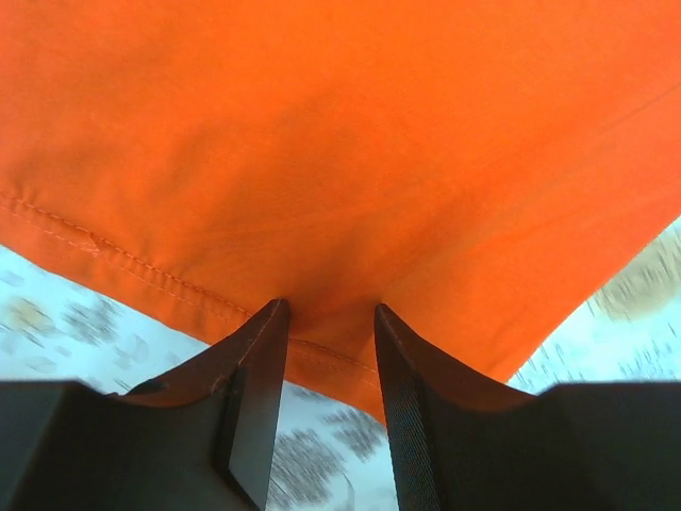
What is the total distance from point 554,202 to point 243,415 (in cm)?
11.6

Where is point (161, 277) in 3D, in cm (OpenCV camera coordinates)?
(-5.9, 0.6, 14.4)

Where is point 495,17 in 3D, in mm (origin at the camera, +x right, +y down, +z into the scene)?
(44, -65, 111)

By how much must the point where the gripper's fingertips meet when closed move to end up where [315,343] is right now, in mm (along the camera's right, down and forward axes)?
(-5, 14, 11)

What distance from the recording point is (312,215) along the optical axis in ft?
0.444

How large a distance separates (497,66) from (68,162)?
0.424 ft

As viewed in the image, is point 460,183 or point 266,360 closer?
point 266,360

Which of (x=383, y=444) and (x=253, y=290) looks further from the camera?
(x=383, y=444)

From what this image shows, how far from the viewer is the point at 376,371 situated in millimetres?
166

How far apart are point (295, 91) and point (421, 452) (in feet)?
0.318

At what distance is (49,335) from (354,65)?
0.470ft

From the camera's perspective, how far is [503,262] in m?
0.144

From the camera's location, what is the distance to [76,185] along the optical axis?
129mm

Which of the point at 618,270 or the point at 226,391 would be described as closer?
the point at 226,391

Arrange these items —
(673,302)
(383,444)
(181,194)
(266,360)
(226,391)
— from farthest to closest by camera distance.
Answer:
1. (383,444)
2. (673,302)
3. (181,194)
4. (266,360)
5. (226,391)

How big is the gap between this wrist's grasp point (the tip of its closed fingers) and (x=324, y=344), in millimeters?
18

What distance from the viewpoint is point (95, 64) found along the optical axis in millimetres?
113

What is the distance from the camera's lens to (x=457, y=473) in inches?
2.25

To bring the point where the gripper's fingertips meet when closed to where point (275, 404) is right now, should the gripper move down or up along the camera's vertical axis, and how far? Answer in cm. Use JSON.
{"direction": "down", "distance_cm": 2.3}

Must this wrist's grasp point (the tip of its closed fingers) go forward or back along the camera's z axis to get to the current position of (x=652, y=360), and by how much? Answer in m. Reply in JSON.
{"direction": "forward", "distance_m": 0.024}

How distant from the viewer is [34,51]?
0.361 feet

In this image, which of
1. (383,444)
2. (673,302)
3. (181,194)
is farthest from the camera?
(383,444)

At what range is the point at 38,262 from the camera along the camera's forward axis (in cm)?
13.8

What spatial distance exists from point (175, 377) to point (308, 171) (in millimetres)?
74

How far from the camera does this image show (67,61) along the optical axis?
11.2 centimetres

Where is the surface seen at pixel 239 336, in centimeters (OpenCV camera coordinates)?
(-2.3, 2.0, 10.5)

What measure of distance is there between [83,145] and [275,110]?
0.191 ft
